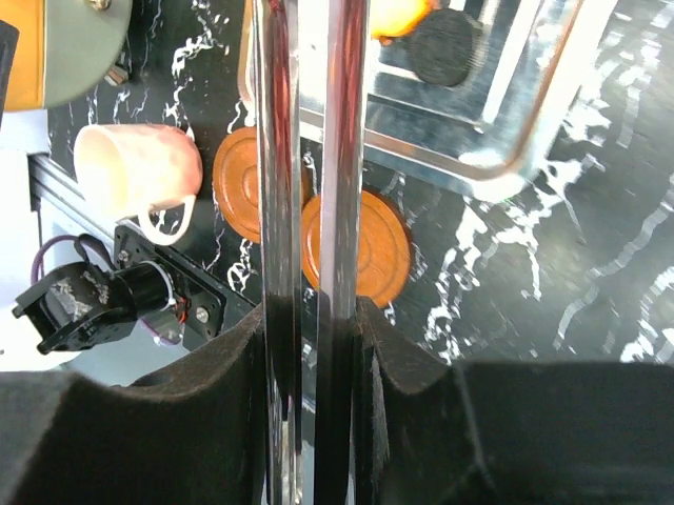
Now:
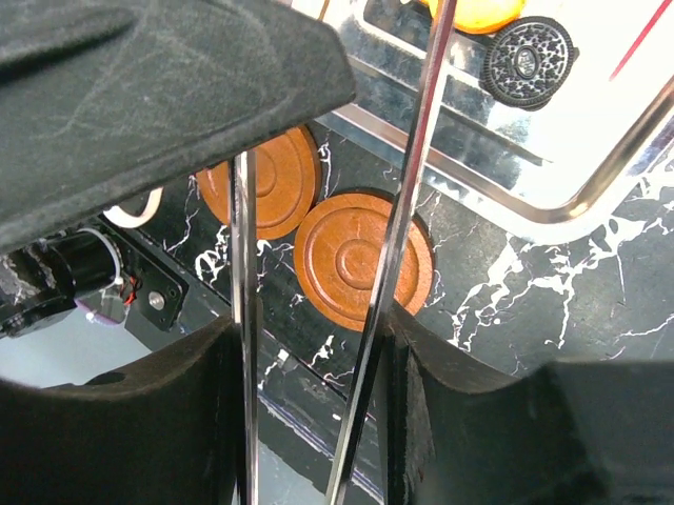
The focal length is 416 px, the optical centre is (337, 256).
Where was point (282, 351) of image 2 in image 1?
[306, 346]
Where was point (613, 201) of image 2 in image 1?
[543, 146]
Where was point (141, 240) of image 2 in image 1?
[187, 265]
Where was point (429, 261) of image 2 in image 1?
[404, 238]
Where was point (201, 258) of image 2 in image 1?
[231, 270]
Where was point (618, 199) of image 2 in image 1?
[547, 143]
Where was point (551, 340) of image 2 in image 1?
[528, 293]
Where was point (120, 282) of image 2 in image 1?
[173, 302]
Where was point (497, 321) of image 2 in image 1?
[477, 283]
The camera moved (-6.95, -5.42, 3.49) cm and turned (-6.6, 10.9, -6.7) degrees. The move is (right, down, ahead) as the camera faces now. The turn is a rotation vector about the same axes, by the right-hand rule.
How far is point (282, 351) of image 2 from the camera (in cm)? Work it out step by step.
In image 1: (306, 346)
Lens distortion: small
Without the rotation = (306, 346) rotated by (6.6, -10.9, 6.7) degrees = (218, 290)
Disparity in x = 218 − 282 = -64 px
Pixels from centre = 218 − 337 = -119 px
Depth = (focal length × move right − pixels from centre × move ahead) ÷ disparity = (416 × (-6.95) − (-119) × 3.49) ÷ (-64) = (-2891.2 − (-415.31)) ÷ (-64) = -2475.89 ÷ (-64) = 38.7 cm
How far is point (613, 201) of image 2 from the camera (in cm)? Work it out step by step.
In image 1: (543, 146)
Lens distortion: small
Without the rotation = (543, 146) rotated by (6.6, -10.9, 6.7) degrees = (470, 123)
Disparity in x = 470 − 613 = -143 px
Pixels from centre = 470 − 337 = 133 px
Depth = (focal length × move right − pixels from centre × move ahead) ÷ disparity = (416 × (-6.95) − 133 × 3.49) ÷ (-143) = (-2891.2 − 464.17) ÷ (-143) = -3355.37 ÷ (-143) = 23.5 cm
